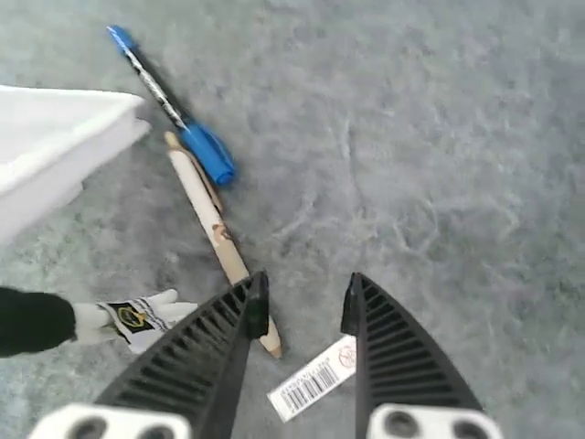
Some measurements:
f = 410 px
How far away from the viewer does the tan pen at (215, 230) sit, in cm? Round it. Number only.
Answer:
26
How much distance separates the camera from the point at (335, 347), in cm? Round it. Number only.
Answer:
23
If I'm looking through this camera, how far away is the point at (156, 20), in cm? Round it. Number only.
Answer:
33
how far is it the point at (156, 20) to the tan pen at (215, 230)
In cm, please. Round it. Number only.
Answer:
19
